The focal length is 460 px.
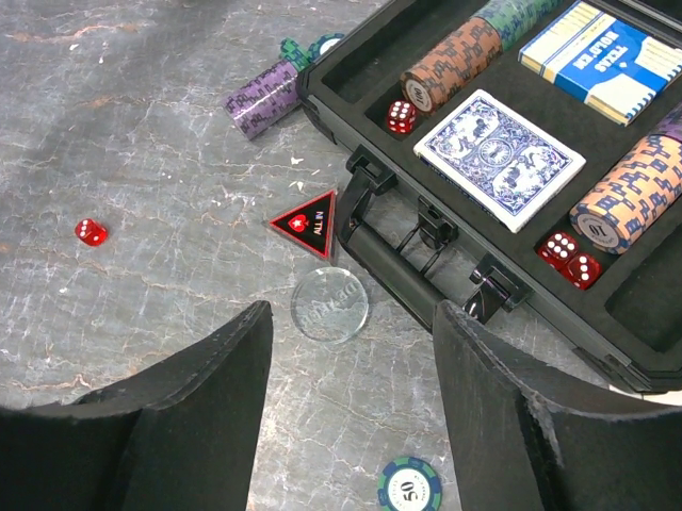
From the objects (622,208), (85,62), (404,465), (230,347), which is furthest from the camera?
(85,62)

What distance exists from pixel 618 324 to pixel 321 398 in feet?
0.638

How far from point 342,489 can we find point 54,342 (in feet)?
0.860

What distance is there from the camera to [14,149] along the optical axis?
0.472 meters

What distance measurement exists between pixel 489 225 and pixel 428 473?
0.163 meters

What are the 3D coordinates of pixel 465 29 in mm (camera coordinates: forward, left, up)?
(329, -90, 164)

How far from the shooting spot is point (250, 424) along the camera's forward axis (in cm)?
11.8

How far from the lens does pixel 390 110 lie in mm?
342

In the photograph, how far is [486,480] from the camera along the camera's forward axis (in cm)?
8.9

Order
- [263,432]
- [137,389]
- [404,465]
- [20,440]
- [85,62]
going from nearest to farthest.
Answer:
1. [20,440]
2. [137,389]
3. [404,465]
4. [263,432]
5. [85,62]

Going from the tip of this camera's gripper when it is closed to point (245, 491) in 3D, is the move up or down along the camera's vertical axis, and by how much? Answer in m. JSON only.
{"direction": "down", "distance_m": 0.041}

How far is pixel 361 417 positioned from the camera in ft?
1.029

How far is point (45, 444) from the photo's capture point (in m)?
0.046

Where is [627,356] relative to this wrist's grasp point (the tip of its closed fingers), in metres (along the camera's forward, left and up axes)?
(0.097, -0.154, -0.038)

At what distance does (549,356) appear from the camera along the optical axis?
0.304 meters

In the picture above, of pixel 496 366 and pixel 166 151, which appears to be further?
pixel 166 151

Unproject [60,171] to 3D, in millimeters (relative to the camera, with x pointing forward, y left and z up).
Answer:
(449, 269, 80)

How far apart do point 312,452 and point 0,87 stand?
513 mm

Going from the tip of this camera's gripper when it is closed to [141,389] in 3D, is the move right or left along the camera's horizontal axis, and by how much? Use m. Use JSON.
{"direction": "left", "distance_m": 0.038}

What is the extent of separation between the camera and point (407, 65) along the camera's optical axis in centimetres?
34.6

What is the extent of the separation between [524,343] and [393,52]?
255mm

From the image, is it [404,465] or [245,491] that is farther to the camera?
[404,465]

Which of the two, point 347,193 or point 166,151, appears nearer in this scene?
point 347,193

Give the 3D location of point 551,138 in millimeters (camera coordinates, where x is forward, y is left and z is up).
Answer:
(294, -137, 76)

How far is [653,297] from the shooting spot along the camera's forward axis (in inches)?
10.86

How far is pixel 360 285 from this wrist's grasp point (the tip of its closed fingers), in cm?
19.3

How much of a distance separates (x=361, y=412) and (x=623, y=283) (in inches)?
7.28
